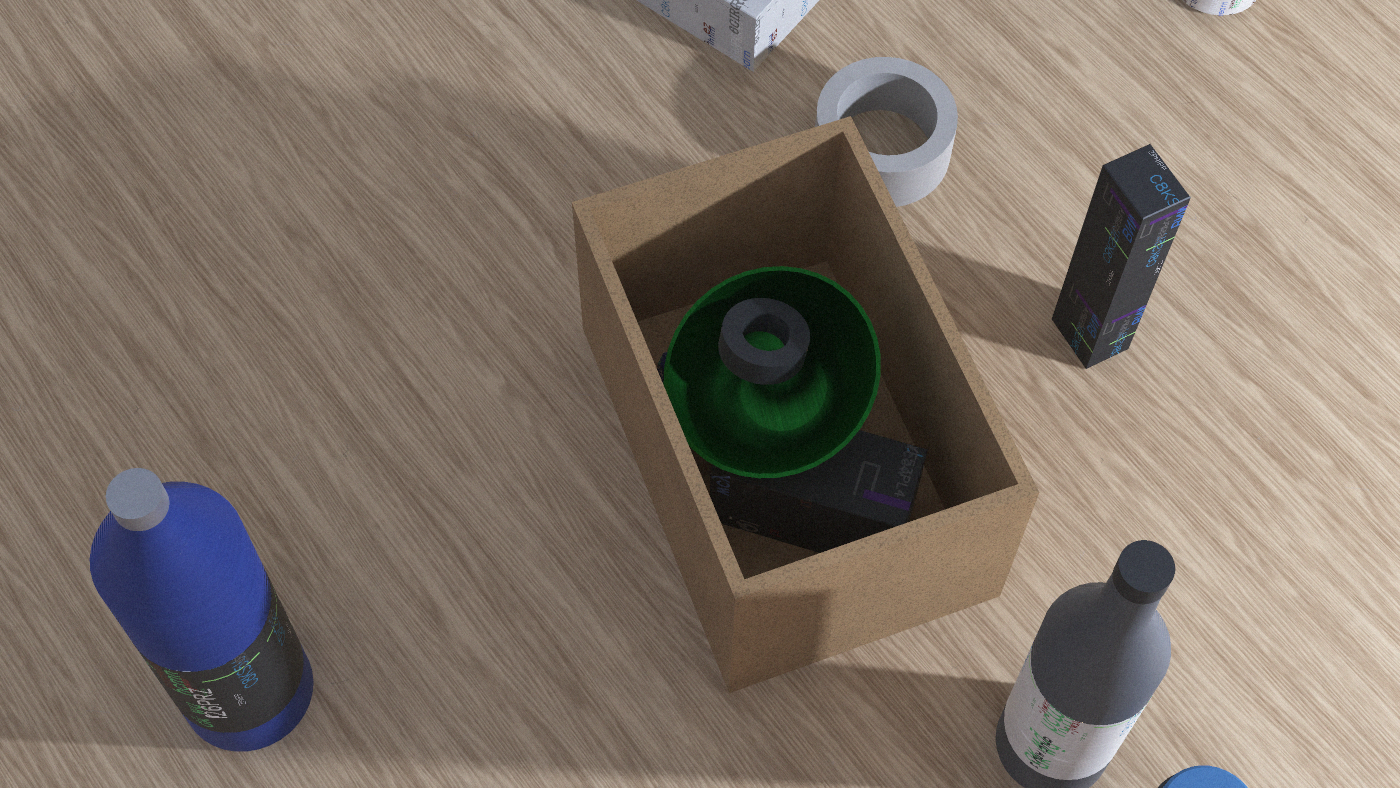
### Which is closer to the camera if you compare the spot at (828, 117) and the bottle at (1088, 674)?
The bottle at (1088, 674).

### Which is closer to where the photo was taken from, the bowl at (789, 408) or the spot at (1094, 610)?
The spot at (1094, 610).

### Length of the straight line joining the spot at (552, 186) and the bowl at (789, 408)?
Approximately 0.31 m.

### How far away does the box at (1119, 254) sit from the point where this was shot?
Approximately 1.32 m.

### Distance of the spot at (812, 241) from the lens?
Approximately 1.45 m.

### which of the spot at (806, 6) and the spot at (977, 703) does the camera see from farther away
The spot at (806, 6).

